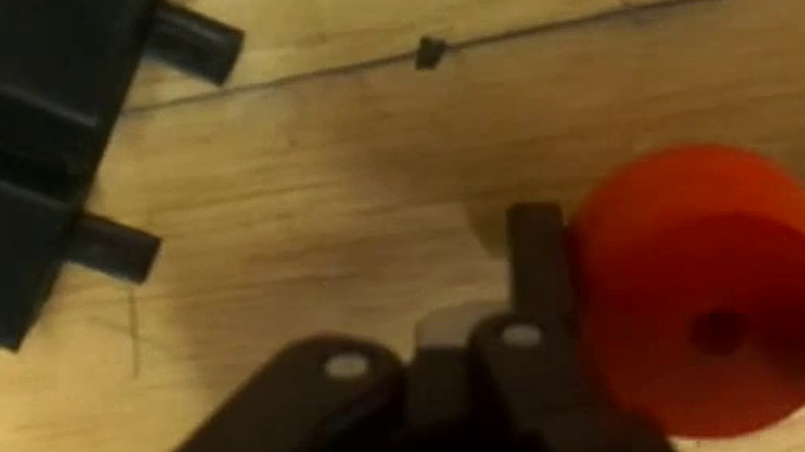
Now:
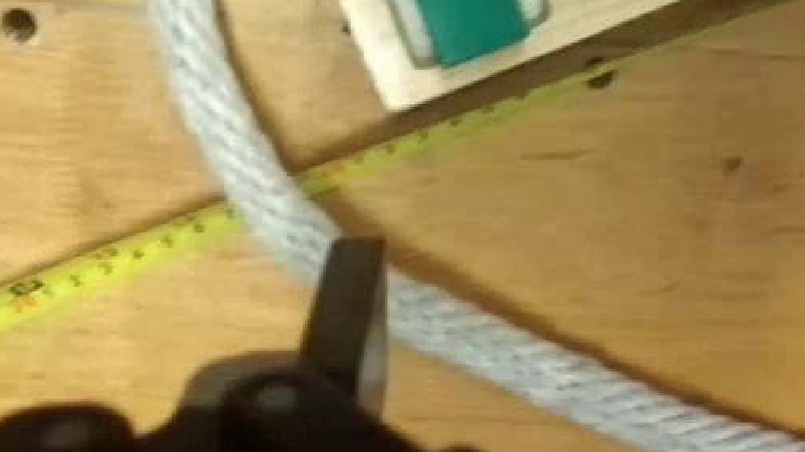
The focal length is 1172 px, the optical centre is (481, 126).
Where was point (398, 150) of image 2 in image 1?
out of view
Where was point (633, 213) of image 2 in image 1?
out of view
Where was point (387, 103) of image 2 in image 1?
out of view
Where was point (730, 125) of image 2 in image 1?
out of view
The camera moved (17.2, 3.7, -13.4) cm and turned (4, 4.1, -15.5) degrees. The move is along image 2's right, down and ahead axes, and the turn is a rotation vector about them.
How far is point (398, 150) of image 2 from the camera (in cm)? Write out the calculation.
Same point in image 1: out of view, so can't triangulate
Estimated depth ≈ 32.9 cm
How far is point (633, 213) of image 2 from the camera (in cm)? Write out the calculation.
Same point in image 1: out of view, so can't triangulate
Estimated depth ≈ 34.1 cm
